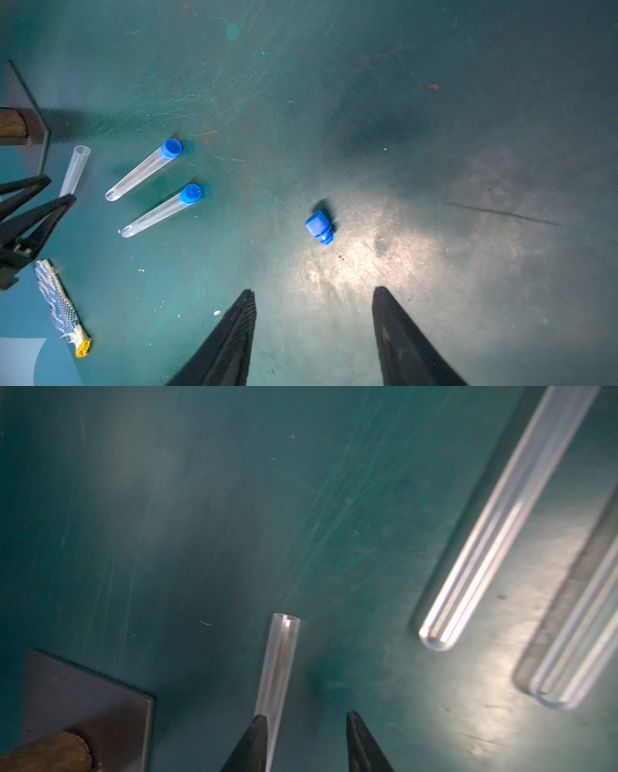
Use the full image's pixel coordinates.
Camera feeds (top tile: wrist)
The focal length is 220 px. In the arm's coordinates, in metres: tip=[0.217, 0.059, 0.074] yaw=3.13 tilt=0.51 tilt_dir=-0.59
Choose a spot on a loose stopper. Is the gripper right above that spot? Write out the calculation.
Loose stopper: pixel (319, 228)
Where the gripper would land: (350, 238)
Error right in the image ≈ -0.019 m
Error up in the image ≈ 0.009 m
Image right, in the arm's axes = (cos(yaw), sin(yaw)) = (cos(3.13), sin(3.13)) = (-1.000, 0.012)
Image up, in the arm's axes = (-sin(yaw), cos(yaw)) = (-0.012, -1.000)
Move = error right × image right + error up × image up = -0.019 × (-1.000, 0.012) + 0.009 × (-0.012, -1.000) = (0.019, -0.009) m
New position = tip + move = (0.217, 0.059) + (0.019, -0.009) = (0.236, 0.050) m
Distance to move = √(0.019² + (-0.009)²) = 0.021 m
Lined up (within 0.02 m)? 0.021 ≥ 0.02, so no
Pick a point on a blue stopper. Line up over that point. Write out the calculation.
Blue stopper: pixel (171, 149)
Where the gripper would land: (350, 238)
Error right in the image ≈ -0.175 m
Error up in the image ≈ 0.054 m
Image right, in the arm's axes = (cos(yaw), sin(yaw)) = (cos(3.13), sin(3.13)) = (-1.000, 0.012)
Image up, in the arm's axes = (-sin(yaw), cos(yaw)) = (-0.012, -1.000)
Move = error right × image right + error up × image up = -0.175 × (-1.000, 0.012) + 0.054 × (-0.012, -1.000) = (0.174, -0.056) m
New position = tip + move = (0.217, 0.059) + (0.174, -0.056) = (0.391, 0.003) m
Distance to move = √(0.174² + (-0.056)²) = 0.183 m
Lined up to begin with (within 0.02 m)? 0.183 ≥ 0.02, so no
